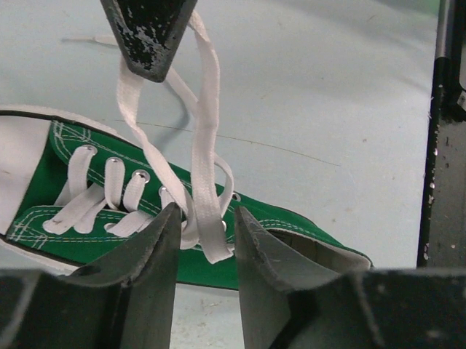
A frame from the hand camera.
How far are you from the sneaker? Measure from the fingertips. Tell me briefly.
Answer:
Measured at the fingertips, my distance to the sneaker is 3.5 inches.
